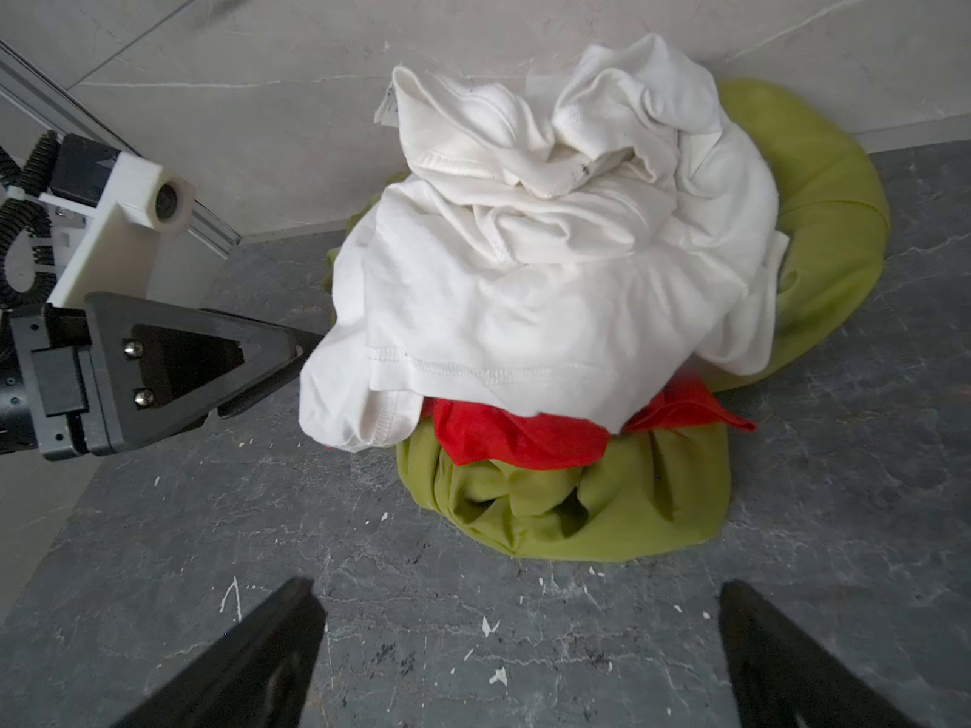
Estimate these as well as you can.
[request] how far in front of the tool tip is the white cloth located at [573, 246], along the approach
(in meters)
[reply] Roughly 0.115m ahead of the tips.
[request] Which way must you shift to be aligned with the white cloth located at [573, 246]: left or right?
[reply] Confirmed: right.
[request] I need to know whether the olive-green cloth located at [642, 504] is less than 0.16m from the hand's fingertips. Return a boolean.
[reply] True
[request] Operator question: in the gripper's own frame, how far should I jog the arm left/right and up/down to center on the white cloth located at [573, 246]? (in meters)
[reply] The in-plane displacement from the gripper axis to the white cloth located at [573, 246] amounts to 0.025m to the right and 0.051m up.
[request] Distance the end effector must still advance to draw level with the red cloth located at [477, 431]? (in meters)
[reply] Around 0.112m to go.
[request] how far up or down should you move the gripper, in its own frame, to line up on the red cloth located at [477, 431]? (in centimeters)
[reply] For the arm to point straight at the red cloth located at [477, 431], its up/down shift in gripper coordinates is 3.7cm down.
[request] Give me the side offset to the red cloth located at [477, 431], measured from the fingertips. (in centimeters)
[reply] 2.0cm to the left, more or less.
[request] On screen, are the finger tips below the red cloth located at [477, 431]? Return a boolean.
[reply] True.
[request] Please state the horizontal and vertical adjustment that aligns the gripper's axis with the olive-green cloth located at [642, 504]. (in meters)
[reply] It's 0.061m to the right and 0.057m down in the gripper's frame.
